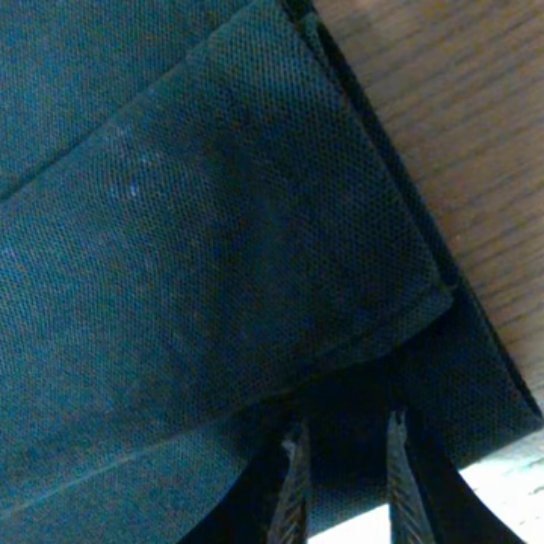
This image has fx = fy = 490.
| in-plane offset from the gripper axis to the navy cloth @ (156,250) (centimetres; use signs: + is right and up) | -4, 3 |
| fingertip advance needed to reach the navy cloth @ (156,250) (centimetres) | 2 |
